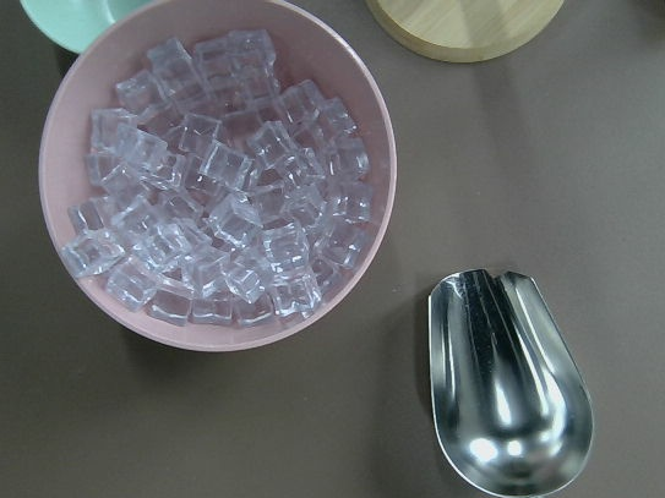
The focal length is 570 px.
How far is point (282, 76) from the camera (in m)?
0.37
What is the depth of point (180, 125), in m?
0.37
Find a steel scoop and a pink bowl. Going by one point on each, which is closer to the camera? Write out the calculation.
Steel scoop: at (513, 421), depth ≈ 36.7 cm
Pink bowl: at (311, 52), depth ≈ 33.3 cm
Depths: 33.3 < 36.7
Closer to the camera: pink bowl
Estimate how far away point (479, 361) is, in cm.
37.3
